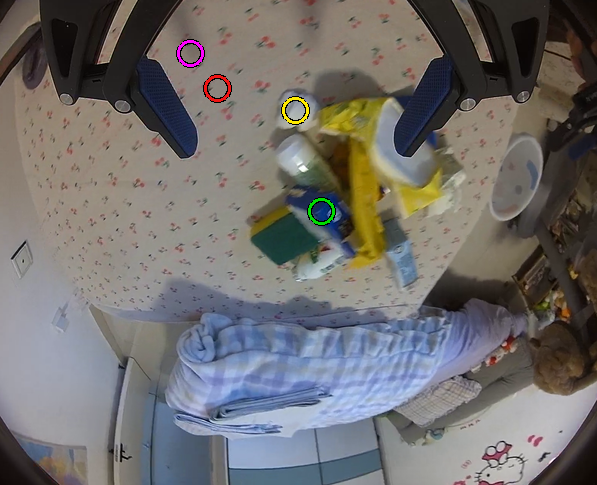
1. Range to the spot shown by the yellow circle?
about 190 mm
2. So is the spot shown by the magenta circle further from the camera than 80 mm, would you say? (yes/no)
yes
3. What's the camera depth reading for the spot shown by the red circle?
about 182 mm
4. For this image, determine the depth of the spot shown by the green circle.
about 202 mm
